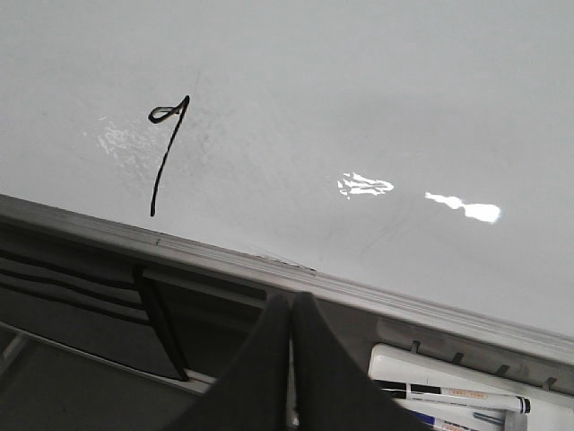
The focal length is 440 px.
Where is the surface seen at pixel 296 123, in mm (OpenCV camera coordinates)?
(4, -61, 326)

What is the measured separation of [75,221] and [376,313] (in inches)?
10.40

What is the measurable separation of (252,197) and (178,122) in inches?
3.36

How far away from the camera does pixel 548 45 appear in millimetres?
278

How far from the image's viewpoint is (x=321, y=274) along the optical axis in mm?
332

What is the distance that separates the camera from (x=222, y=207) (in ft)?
1.142

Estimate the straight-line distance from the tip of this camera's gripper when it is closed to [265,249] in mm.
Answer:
226

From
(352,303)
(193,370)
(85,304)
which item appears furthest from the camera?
(193,370)

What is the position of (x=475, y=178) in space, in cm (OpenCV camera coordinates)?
(12.5, -1.9, 29.8)

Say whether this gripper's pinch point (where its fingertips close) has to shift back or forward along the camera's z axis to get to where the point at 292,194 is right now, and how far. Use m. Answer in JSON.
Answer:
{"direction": "forward", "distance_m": 0.215}

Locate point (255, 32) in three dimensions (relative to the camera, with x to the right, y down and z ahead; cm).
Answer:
(-2.6, -12.8, 32.5)

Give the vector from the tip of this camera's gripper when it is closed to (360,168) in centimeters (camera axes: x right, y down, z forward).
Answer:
(5.0, -5.9, 20.0)

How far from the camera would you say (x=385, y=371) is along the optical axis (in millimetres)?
433

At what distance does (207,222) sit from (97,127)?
0.409 feet

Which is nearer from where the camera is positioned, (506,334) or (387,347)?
(506,334)

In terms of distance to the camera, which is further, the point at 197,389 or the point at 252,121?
the point at 197,389

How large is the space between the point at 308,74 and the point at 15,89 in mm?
259

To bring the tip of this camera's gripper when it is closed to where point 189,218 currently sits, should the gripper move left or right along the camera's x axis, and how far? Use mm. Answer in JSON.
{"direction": "left", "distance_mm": 83}

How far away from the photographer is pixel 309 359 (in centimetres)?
8.1

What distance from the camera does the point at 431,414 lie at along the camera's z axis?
1.352ft

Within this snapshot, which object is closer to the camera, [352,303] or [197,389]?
[352,303]

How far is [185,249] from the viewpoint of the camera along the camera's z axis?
0.358 metres

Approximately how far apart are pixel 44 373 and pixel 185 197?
107.0 cm

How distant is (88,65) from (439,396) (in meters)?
0.430

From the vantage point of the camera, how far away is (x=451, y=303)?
0.311 meters

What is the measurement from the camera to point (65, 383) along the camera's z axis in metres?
1.139

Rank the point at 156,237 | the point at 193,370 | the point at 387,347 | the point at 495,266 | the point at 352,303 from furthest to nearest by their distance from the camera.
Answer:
the point at 193,370, the point at 387,347, the point at 156,237, the point at 352,303, the point at 495,266
